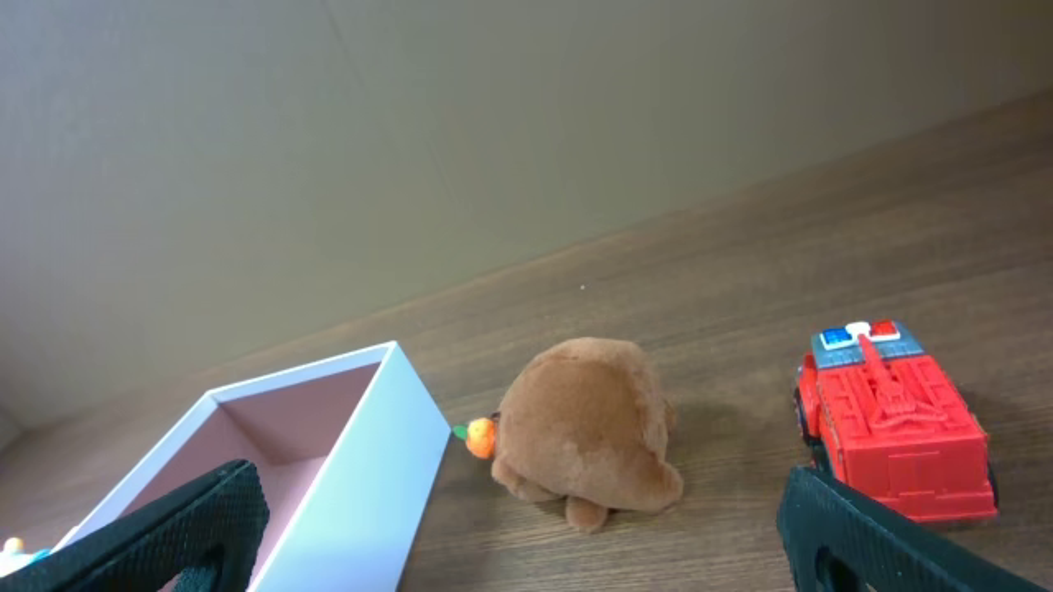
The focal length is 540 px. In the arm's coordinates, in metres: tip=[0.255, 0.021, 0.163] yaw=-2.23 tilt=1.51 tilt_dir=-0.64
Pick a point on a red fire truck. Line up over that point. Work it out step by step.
Red fire truck: pixel (892, 418)
Spot straight below the gripper: below the image
Offset right in the image ≈ 0.108 m
Offset up in the image ≈ 0.090 m
Image right, in the arm's axes = (cos(yaw), sin(yaw)) = (cos(-2.23), sin(-2.23)) = (-0.612, -0.790)
Image up, in the arm's axes = (-sin(yaw), cos(yaw)) = (0.790, -0.612)
Move = offset right × image right + offset up × image up = 0.108 × (-0.612, -0.790) + 0.090 × (0.790, -0.612) = (0.005, -0.140) m
Goal = tip + move = (0.255, 0.021) + (0.005, -0.140) = (0.260, -0.119) m
Distance to move = √(0.005² + (-0.140)²) = 0.140 m
Lined up to begin with (within 0.02 m)? 0.140 ≥ 0.02, so no
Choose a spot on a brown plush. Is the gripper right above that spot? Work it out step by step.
Brown plush: pixel (586, 436)
Spot straight below the gripper: below the image
Offset right in the image ≈ -0.013 m
Offset up in the image ≈ 0.136 m
Image right, in the arm's axes = (cos(yaw), sin(yaw)) = (cos(-2.23), sin(-2.23)) = (-0.612, -0.790)
Image up, in the arm's axes = (-sin(yaw), cos(yaw)) = (0.790, -0.612)
Move = offset right × image right + offset up × image up = -0.013 × (-0.612, -0.790) + 0.136 × (0.790, -0.612) = (0.115, -0.073) m
Goal = tip + move = (0.255, 0.021) + (0.115, -0.073) = (0.370, -0.052) m
Distance to move = √(0.115² + (-0.073)²) = 0.136 m
Lined up (within 0.02 m)? 0.136 ≥ 0.02, so no
